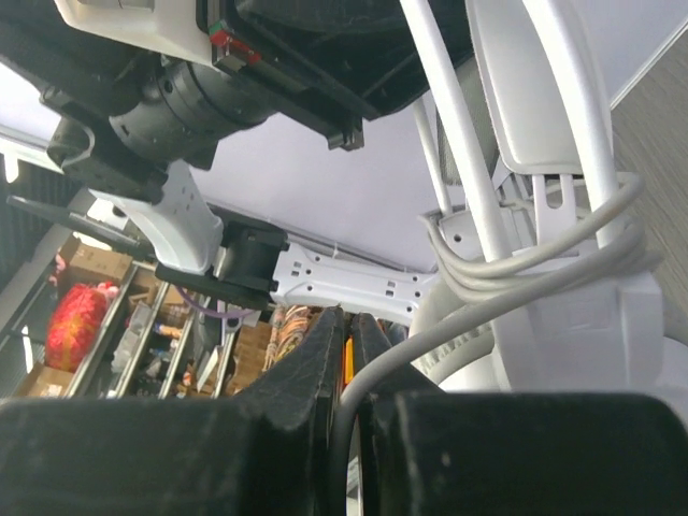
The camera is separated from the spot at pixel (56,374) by 11 feet.
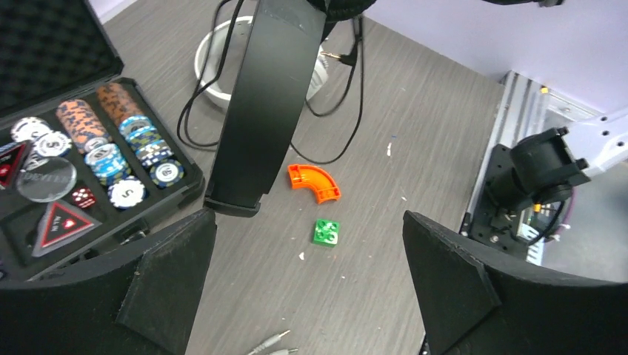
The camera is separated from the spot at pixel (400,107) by 2 feet.
